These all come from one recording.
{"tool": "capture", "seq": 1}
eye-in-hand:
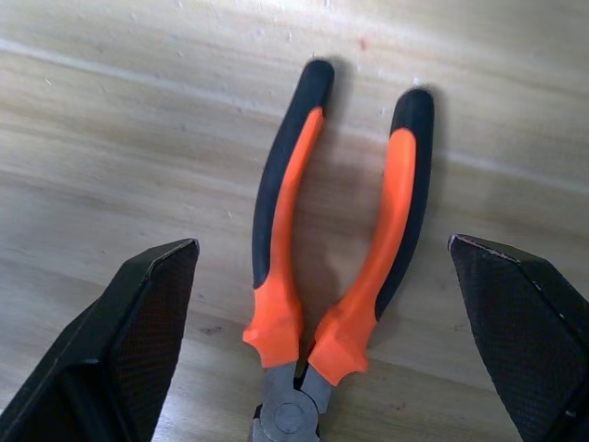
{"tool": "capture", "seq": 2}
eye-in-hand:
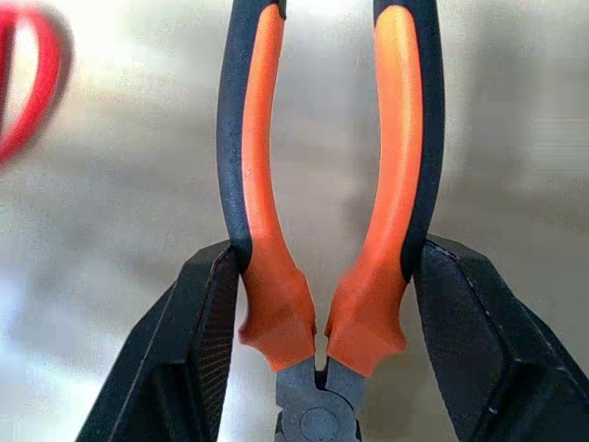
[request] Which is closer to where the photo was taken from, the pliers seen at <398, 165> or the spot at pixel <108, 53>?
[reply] The pliers seen at <398, 165>.
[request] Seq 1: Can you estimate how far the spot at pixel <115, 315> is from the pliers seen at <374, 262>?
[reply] About 0.086 m.
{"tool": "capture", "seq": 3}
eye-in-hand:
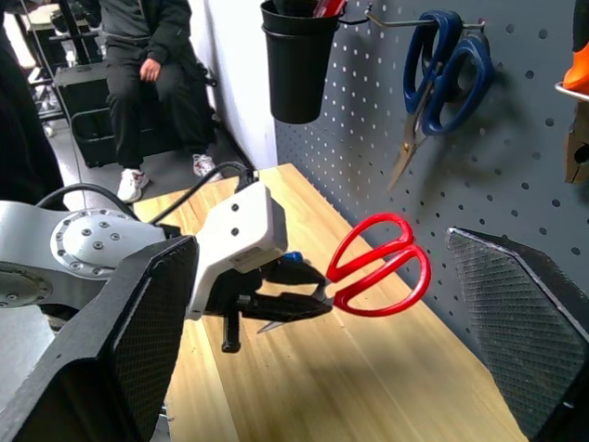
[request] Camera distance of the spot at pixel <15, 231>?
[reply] About 0.213 m.
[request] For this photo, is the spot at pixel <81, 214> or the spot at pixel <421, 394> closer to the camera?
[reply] The spot at pixel <81, 214>.
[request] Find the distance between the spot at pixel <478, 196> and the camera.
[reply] About 0.317 m.
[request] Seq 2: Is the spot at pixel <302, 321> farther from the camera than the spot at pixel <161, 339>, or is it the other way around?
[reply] The spot at pixel <302, 321>.
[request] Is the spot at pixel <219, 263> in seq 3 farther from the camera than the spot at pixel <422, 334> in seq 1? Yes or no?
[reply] Yes.
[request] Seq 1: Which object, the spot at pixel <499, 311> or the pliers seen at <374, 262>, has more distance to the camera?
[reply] The pliers seen at <374, 262>.
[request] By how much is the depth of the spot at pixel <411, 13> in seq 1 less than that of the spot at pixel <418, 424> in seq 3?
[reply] 0.171 m.
